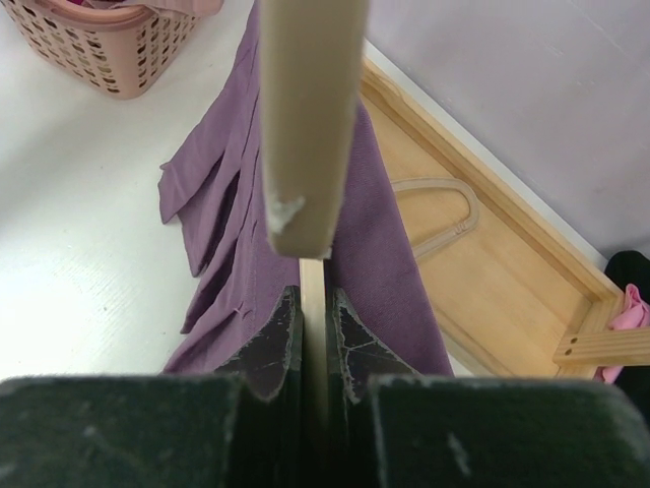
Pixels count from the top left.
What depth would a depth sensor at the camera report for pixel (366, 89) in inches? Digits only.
25.7

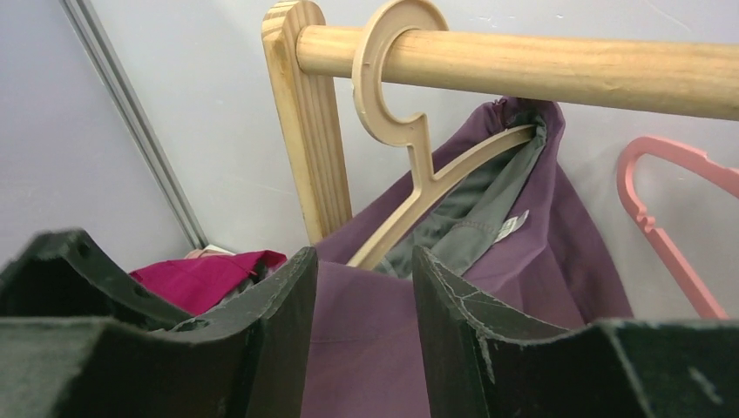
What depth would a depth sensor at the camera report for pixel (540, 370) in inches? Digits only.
1.7

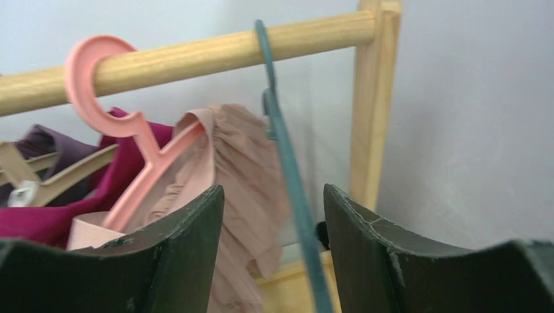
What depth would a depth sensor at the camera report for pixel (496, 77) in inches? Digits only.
11.5

